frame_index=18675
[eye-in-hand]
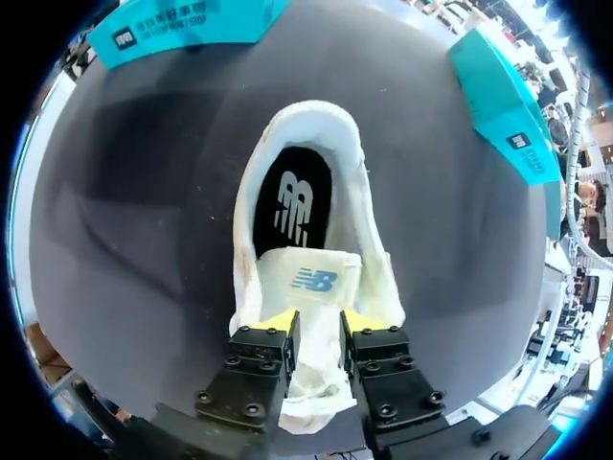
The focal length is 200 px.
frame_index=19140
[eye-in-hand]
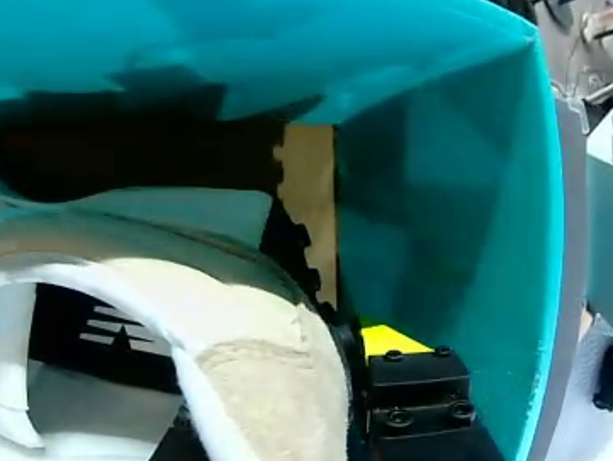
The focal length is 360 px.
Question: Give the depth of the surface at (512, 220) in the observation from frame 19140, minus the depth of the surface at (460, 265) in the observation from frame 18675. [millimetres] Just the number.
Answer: -158

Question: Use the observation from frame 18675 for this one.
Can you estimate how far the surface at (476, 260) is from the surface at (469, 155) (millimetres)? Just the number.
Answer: 185

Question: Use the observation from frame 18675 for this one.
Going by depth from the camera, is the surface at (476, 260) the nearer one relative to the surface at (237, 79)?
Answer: no

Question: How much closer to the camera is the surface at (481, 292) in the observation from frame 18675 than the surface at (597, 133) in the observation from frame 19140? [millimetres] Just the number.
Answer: 256

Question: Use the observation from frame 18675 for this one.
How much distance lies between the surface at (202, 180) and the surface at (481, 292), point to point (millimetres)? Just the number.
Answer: 444

